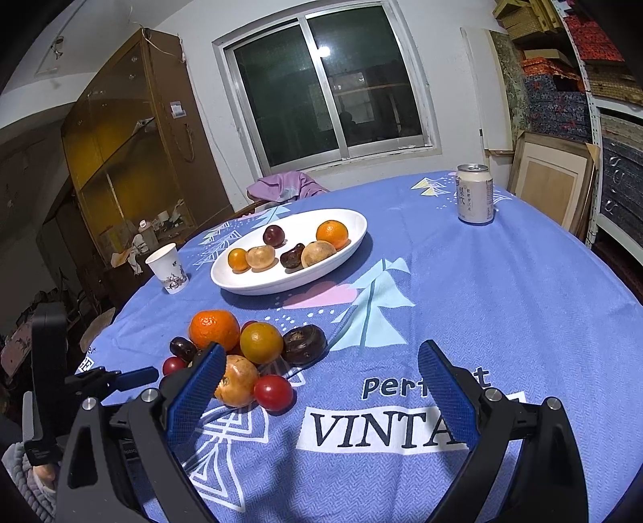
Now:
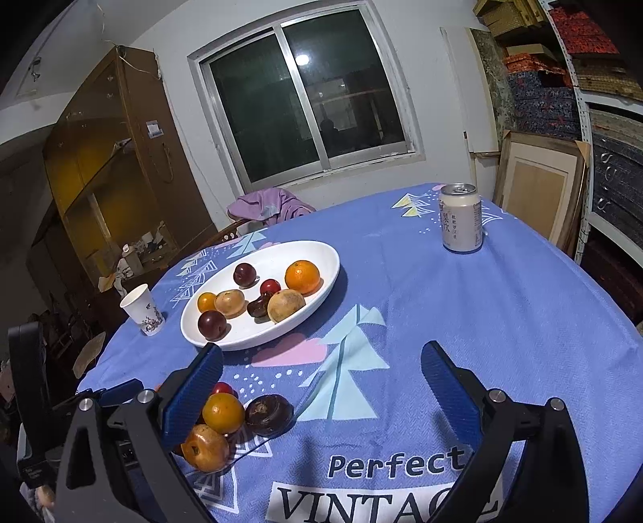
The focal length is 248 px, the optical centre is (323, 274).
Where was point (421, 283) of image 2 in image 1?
[439, 245]
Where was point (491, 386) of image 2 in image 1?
[506, 321]
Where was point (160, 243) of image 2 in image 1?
[176, 222]
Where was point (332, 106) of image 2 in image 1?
[351, 98]
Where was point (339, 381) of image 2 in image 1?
[370, 314]
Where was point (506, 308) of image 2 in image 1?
[515, 265]
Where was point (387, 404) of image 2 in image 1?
[414, 334]
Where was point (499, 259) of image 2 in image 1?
[508, 229]
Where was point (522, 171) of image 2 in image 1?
[534, 170]
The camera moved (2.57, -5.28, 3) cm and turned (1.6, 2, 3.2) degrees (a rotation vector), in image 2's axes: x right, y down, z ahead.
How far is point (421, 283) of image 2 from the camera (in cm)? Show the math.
Same point in image 1: (439, 245)
Lens distortion: too large to triangulate
Depth ≈ 29.7 cm
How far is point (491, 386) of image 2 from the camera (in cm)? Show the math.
Same point in image 1: (506, 321)
Lens distortion: too large to triangulate
Depth ≈ 15.4 cm
